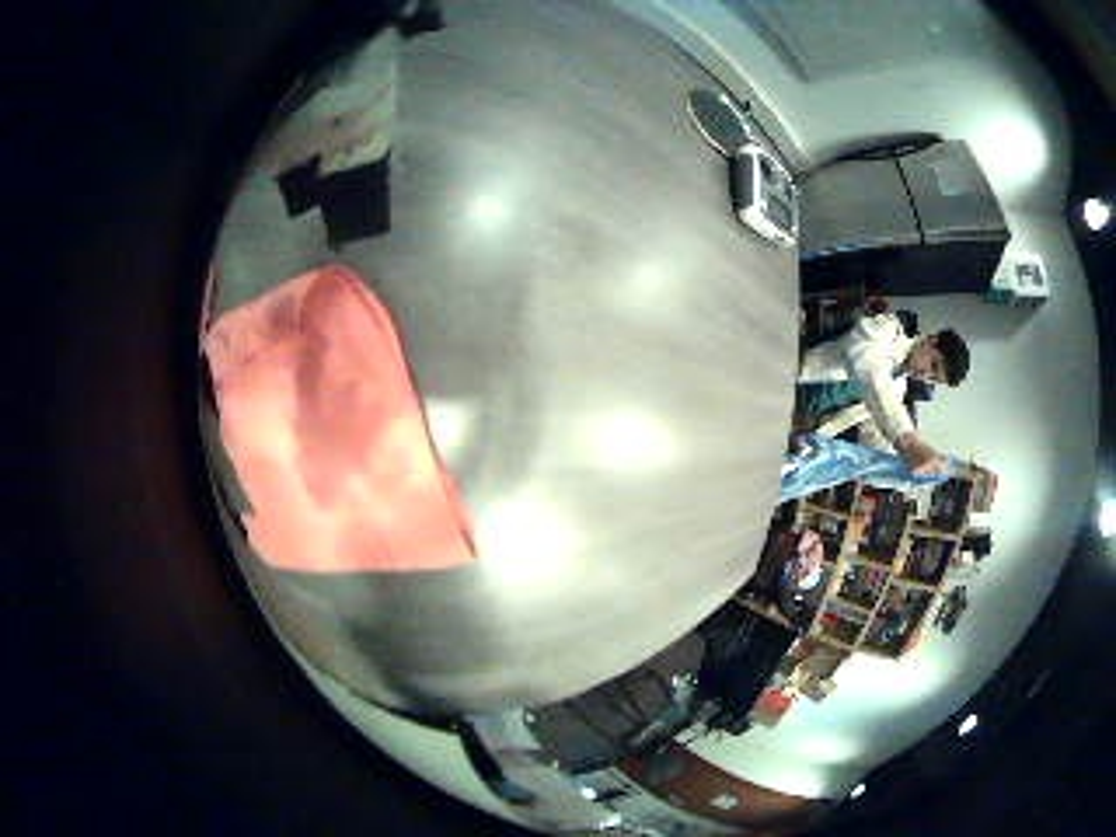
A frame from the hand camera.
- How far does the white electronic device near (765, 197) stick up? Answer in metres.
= 0.059
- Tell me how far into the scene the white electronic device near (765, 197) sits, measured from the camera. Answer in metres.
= 0.358
